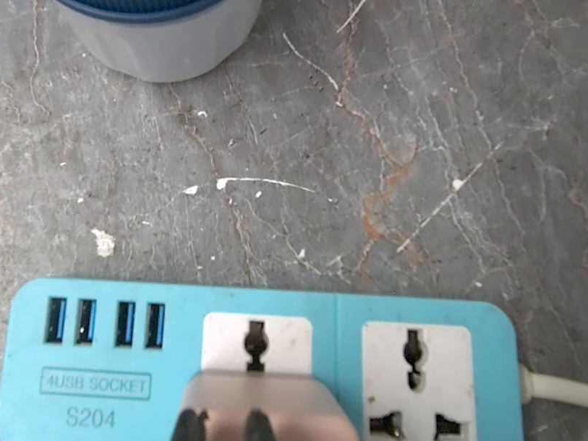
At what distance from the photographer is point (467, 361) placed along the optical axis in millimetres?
163

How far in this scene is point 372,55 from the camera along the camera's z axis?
0.205 m

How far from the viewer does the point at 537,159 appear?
0.208m

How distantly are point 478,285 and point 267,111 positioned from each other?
0.102 meters

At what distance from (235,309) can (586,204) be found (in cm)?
14.6

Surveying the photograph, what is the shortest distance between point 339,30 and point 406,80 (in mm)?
34

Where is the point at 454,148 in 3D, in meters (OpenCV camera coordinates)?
(0.063, -0.028, 0.204)

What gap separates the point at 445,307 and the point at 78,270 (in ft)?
0.426

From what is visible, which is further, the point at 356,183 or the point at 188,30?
the point at 356,183

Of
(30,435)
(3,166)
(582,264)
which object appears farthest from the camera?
(582,264)

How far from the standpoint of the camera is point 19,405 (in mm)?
144

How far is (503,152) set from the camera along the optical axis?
0.207m

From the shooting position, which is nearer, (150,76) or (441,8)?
(150,76)

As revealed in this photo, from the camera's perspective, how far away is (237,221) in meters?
0.189

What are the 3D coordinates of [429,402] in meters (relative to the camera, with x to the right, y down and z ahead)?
(0.039, 0.050, 0.160)

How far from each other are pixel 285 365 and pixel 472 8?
6.35 inches

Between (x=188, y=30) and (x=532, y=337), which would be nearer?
(x=188, y=30)

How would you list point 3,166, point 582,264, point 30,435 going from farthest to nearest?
point 582,264
point 3,166
point 30,435

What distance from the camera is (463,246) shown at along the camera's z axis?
0.200 m

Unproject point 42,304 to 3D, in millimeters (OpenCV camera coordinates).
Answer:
(-80, 24, 148)

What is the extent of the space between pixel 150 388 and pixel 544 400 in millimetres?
141

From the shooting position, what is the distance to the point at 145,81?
0.187 metres

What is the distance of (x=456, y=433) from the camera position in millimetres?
161
